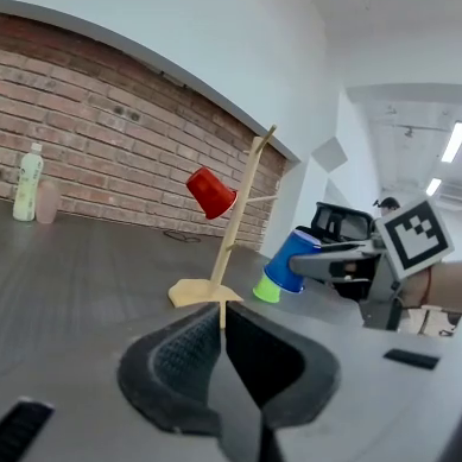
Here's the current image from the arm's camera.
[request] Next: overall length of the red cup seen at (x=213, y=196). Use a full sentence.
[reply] Along its longest axis, the red cup seen at (x=213, y=196) measures 0.084 meters.
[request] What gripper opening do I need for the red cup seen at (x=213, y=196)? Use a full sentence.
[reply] The red cup seen at (x=213, y=196) measures 0.053 meters across.
